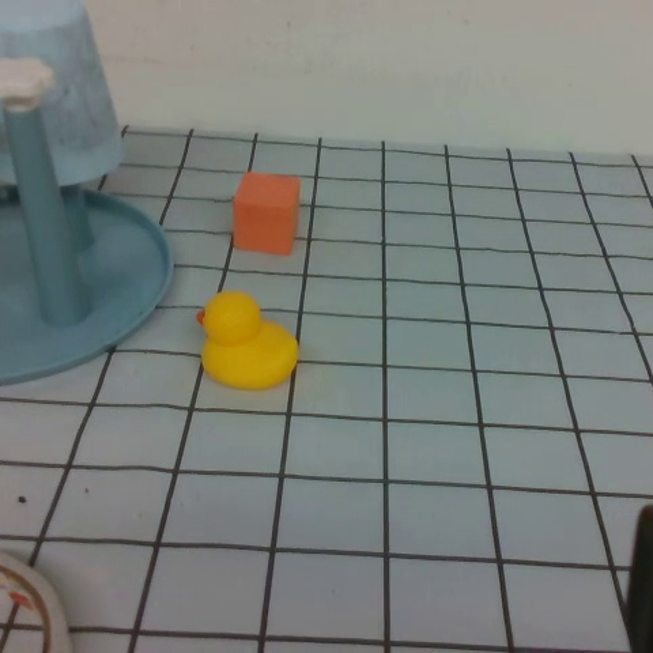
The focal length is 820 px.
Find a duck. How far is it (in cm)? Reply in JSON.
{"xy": [249, 353], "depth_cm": 38.3}
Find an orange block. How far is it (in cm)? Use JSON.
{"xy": [267, 197], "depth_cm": 45.3}
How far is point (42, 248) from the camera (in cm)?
37.3
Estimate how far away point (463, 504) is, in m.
0.349
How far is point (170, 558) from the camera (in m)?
0.317
